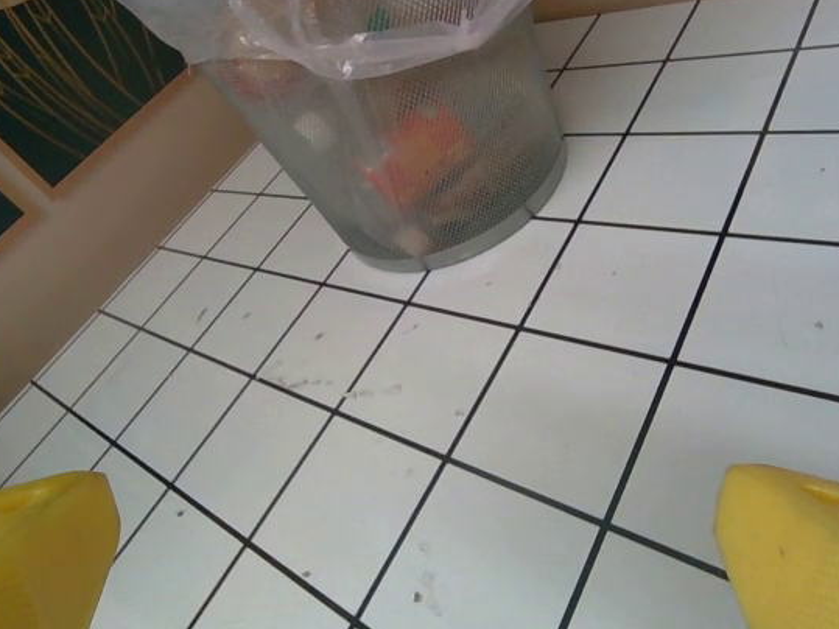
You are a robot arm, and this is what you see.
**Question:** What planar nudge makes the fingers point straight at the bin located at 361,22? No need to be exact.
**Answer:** left 24 mm; up 47 mm

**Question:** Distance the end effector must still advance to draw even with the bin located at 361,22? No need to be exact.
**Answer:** 284 mm

